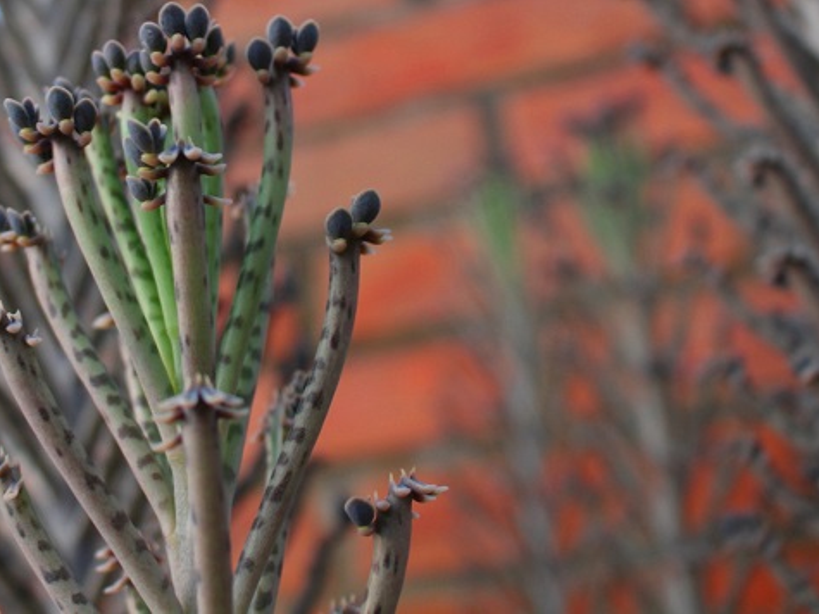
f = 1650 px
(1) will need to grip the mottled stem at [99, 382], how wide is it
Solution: 0.006 meters
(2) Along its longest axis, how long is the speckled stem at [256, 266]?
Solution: 0.076 meters
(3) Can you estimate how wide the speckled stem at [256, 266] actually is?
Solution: 0.005 meters
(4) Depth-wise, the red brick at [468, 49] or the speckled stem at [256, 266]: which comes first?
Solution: The speckled stem
